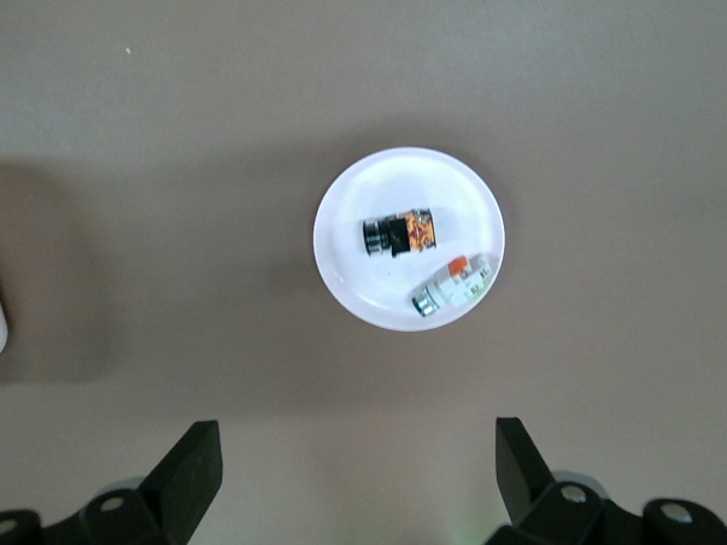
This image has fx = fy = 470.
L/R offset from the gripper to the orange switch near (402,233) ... 3 cm right
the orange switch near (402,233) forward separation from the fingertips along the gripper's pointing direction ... 28 cm
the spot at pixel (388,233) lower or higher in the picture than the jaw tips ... higher
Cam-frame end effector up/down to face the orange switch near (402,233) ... up
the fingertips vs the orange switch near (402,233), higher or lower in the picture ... lower
